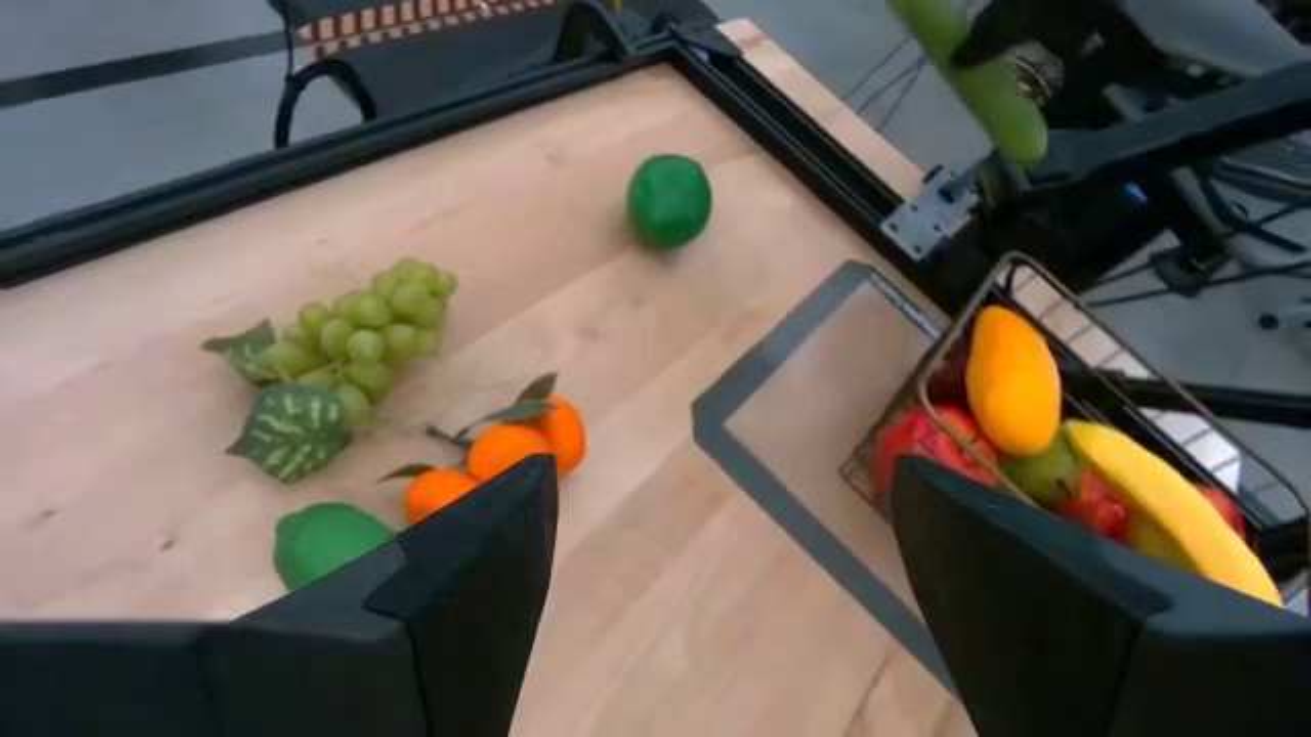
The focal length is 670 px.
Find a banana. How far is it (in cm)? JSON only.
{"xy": [1158, 492], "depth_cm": 40.6}
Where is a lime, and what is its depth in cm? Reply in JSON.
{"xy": [666, 185], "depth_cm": 49.5}
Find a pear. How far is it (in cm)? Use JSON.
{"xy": [1045, 473], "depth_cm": 43.7}
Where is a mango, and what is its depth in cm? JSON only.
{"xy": [1012, 377], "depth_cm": 44.1}
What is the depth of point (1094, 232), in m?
1.501
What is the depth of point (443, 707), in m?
0.067
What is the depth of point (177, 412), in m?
0.341
